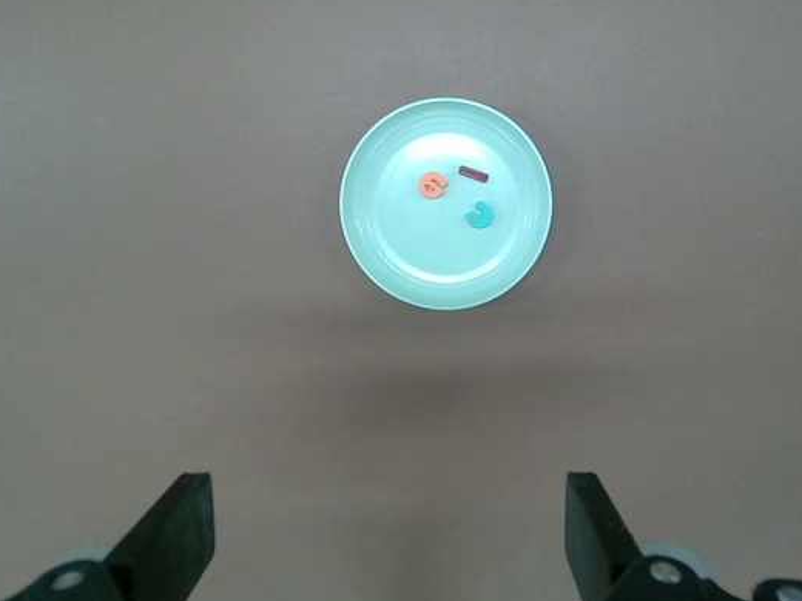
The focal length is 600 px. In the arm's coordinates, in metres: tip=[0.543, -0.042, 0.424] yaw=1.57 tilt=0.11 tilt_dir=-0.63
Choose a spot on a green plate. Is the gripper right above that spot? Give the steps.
Green plate: at (415, 244)
Spot straight below the gripper: (446, 247)
Offset right in the picture ≈ -0.029 m
Offset up in the picture ≈ 0.003 m
Picture right, in the arm's axes = (cos(yaw), sin(yaw)) = (cos(1.57), sin(1.57)) = (0.001, 1.000)
Picture up, in the arm's axes = (-sin(yaw), cos(yaw)) = (-1.000, 0.001)
Move = offset right × picture right + offset up × picture up = -0.029 × (0.001, 1.000) + 0.003 × (-1.000, 0.001) = (-0.003, -0.029) m
Goal = tip + move = (0.543, -0.042) + (-0.003, -0.029) = (0.540, -0.071) m
Distance to move = √((-0.003)² + (-0.029)²) = 0.029 m
Lined up (within 0.02 m)? 0.029 ≥ 0.02, so no
